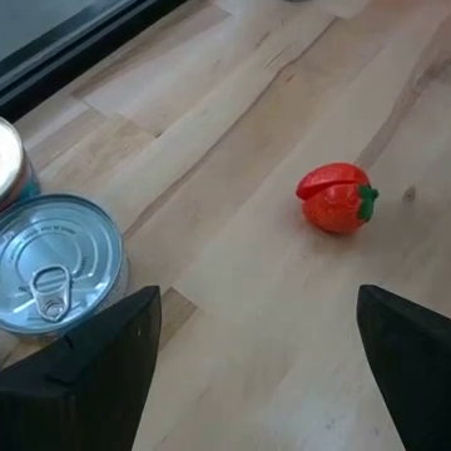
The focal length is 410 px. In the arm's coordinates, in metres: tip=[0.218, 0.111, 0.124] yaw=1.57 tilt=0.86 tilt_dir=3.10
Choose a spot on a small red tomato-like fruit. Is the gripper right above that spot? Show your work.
Small red tomato-like fruit: pixel (337, 193)
Going straight down, the gripper lands at: (234, 382)
Offset right in the image ≈ 0.064 m
Offset up in the image ≈ 0.105 m
Image right, in the arm's axes = (cos(yaw), sin(yaw)) = (cos(1.57), sin(1.57)) = (0.001, 1.000)
Image up, in the arm's axes = (-sin(yaw), cos(yaw)) = (-1.000, 0.001)
Move = offset right × image right + offset up × image up = 0.064 × (0.001, 1.000) + 0.105 × (-1.000, 0.001) = (-0.105, 0.064) m
Goal = tip + move = (0.218, 0.111) + (-0.105, 0.064) = (0.113, 0.175) m
Length of the move = √((-0.105)² + 0.064²) = 0.123 m
Lined up (within 0.02 m)? 0.123 ≥ 0.02, so no
